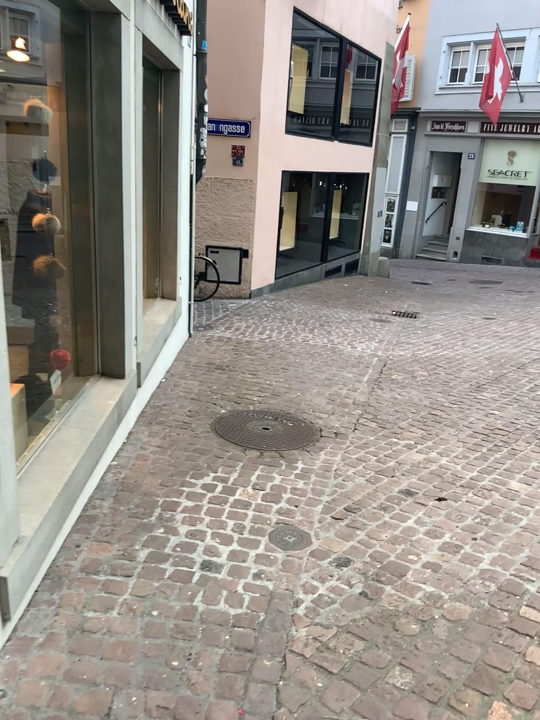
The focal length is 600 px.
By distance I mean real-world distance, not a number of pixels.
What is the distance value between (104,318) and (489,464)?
7.74 feet

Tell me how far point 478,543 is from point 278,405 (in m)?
2.04

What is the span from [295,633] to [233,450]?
1.57 metres

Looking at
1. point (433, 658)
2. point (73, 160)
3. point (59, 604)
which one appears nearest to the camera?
point (433, 658)

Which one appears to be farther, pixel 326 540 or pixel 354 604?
pixel 326 540

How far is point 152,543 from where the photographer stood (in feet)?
8.32

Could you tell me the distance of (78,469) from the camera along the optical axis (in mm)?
2586

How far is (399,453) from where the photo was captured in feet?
11.9

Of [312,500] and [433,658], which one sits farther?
[312,500]

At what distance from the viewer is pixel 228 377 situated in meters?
4.93

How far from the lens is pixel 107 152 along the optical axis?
3135 millimetres

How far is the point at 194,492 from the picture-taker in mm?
3010

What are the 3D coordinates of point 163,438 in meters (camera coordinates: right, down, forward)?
(-0.64, 0.53, 3.64)

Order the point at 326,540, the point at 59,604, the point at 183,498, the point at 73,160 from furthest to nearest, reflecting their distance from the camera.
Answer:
the point at 73,160 → the point at 183,498 → the point at 326,540 → the point at 59,604

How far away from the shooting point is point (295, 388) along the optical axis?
480 centimetres

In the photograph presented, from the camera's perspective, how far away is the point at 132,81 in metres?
3.21

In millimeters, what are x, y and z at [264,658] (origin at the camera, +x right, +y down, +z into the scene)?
(-15, 1005, 1963)

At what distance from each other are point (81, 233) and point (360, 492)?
80.5 inches

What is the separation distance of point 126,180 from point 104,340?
91 cm

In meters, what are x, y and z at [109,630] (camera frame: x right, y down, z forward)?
(-0.54, 0.94, 2.02)

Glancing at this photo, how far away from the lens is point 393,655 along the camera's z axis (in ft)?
6.43

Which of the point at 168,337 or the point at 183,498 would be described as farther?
the point at 168,337

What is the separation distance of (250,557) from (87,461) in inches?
33.6
